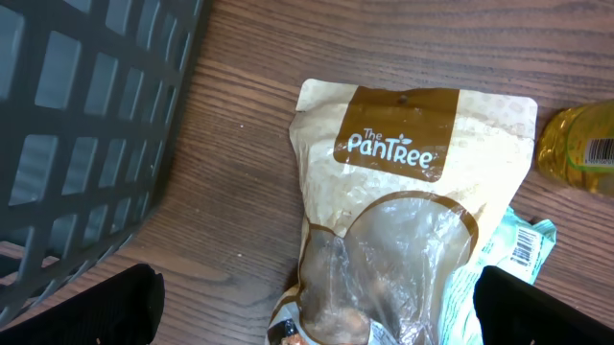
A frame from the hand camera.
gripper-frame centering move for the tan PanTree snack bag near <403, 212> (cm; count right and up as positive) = (6.0, -3.5)
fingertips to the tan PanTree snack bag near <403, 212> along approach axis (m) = 0.093
